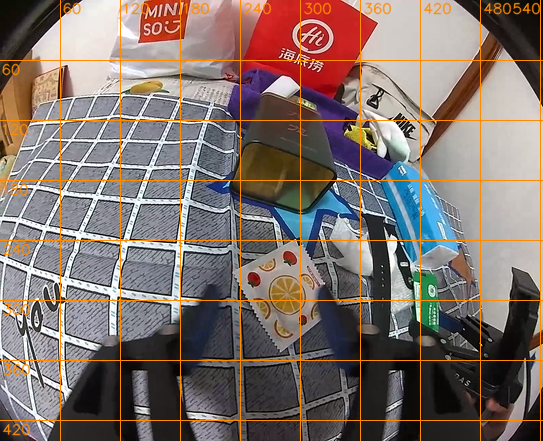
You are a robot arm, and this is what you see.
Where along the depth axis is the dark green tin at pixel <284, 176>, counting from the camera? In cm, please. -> 17
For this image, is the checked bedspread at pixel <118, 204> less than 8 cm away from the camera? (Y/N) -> N
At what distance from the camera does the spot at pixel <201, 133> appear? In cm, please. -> 20
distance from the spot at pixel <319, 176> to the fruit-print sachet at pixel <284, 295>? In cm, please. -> 10
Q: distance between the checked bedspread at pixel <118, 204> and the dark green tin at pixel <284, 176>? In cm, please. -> 14
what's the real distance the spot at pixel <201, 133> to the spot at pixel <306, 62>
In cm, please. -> 32
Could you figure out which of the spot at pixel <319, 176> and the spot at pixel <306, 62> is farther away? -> spot at pixel <306, 62>
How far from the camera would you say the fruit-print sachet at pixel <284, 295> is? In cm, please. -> 15
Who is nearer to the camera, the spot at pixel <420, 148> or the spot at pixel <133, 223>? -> spot at pixel <133, 223>
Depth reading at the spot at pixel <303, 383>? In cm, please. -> 12
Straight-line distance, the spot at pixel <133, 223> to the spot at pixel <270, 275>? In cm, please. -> 11
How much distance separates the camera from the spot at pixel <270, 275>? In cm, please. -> 15
